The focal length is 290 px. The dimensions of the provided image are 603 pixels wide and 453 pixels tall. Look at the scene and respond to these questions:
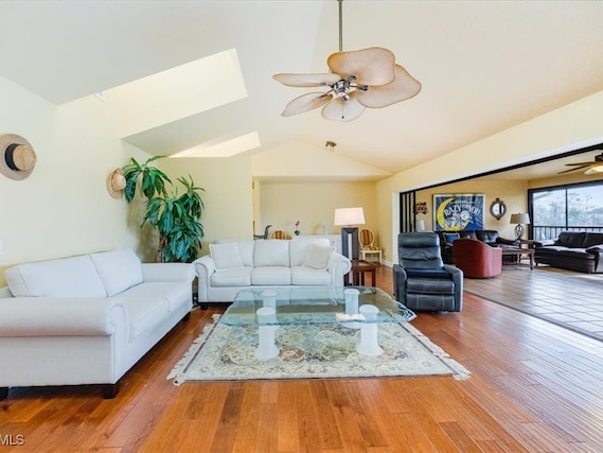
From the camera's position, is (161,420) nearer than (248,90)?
Yes

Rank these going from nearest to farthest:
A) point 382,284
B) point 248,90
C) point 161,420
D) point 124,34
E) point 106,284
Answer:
1. point 161,420
2. point 124,34
3. point 106,284
4. point 248,90
5. point 382,284

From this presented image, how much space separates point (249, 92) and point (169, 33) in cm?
150

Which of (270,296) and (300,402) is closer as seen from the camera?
(300,402)

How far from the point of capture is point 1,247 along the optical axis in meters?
2.02

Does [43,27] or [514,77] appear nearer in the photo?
[43,27]

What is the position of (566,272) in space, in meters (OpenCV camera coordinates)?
(5.54, 0.95, 6.31)

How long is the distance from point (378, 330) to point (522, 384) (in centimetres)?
122

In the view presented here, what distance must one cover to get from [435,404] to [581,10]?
2887 millimetres

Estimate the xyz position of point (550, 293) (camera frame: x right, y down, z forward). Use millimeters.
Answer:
(3787, 1017, 4577)

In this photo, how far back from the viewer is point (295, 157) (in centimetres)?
698

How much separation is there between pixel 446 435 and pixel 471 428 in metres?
0.17

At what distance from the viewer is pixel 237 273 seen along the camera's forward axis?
156 inches

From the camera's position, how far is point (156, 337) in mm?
2555

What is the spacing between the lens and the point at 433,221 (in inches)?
327

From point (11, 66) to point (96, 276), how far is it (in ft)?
5.69

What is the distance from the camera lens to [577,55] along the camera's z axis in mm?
2436

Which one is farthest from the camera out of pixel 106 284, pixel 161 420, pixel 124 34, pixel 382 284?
pixel 382 284

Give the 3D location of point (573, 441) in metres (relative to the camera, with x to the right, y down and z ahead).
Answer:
(1.44, 1.14, 1.59)

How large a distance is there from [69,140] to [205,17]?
5.92 ft

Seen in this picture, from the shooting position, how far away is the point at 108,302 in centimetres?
187

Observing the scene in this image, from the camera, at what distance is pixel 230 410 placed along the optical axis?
182cm

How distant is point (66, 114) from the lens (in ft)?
8.90
